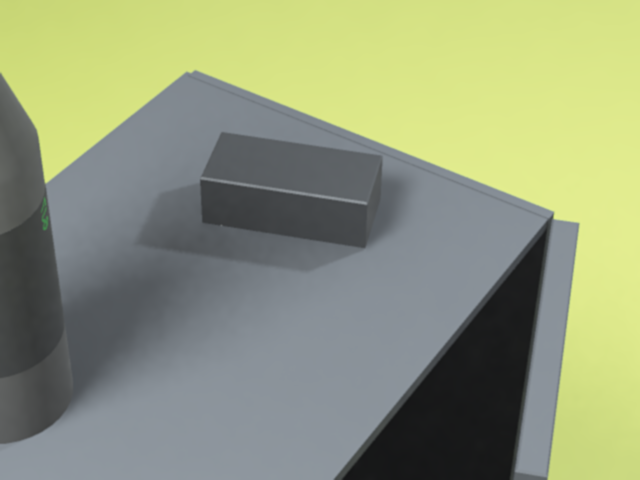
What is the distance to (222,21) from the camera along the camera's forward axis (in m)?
1.89

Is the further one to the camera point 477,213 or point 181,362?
point 477,213

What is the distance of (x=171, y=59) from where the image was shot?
1822 millimetres

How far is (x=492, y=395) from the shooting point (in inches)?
33.79

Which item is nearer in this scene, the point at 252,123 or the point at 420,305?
the point at 420,305

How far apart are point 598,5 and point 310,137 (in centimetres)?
120.3

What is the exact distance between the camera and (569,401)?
4.608ft

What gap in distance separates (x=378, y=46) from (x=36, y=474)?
50.43 inches

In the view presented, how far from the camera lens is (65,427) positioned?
0.65 m

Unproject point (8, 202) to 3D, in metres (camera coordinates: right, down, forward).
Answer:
(-0.117, -0.014, 0.563)

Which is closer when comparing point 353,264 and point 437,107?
point 353,264

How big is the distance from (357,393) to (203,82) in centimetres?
25.2

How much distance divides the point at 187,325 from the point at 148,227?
74 mm

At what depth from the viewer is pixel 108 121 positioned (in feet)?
5.66

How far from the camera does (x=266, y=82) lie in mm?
1788

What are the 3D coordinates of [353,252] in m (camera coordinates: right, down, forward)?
(0.017, 0.006, 0.737)

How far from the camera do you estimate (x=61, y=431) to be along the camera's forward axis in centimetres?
64.7
